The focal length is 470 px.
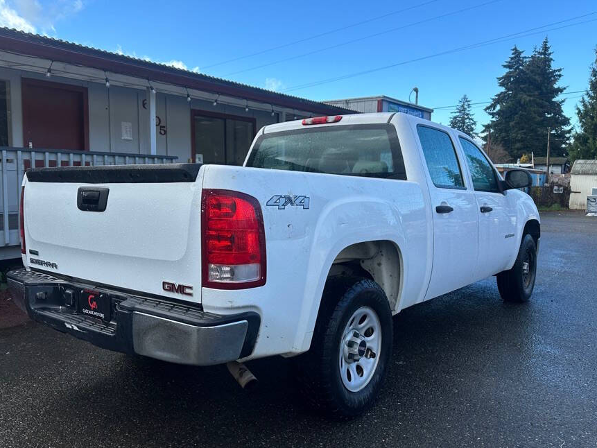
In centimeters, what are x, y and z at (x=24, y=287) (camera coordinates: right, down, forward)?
(-172, 40, 293)

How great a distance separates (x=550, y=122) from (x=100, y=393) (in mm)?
58107

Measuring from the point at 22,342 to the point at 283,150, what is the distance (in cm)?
297

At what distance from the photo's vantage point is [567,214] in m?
24.7

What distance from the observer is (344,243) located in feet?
9.00

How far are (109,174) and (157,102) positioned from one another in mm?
8691

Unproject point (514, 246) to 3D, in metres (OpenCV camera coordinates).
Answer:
(2.40, 0.25, 5.24)

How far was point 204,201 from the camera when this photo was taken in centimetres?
218

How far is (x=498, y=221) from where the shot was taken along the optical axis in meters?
4.76

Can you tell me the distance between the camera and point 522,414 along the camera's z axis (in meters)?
3.09

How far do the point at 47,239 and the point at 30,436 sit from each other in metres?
1.18

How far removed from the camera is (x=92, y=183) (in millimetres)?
2727

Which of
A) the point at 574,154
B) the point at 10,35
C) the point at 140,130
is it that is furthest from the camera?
the point at 574,154

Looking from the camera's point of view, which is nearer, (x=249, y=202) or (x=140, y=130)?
(x=249, y=202)

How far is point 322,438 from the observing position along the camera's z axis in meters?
2.74

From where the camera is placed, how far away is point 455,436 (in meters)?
2.80

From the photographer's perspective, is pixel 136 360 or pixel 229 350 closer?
pixel 229 350

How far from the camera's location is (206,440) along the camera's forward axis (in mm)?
2698

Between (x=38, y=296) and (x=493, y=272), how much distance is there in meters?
4.17

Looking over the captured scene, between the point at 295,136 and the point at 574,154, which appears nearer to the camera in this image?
the point at 295,136

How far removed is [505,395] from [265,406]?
1.69m

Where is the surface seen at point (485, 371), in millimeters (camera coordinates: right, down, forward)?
(1476, 1164, 3757)

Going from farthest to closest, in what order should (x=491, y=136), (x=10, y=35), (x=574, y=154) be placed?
(x=491, y=136)
(x=574, y=154)
(x=10, y=35)
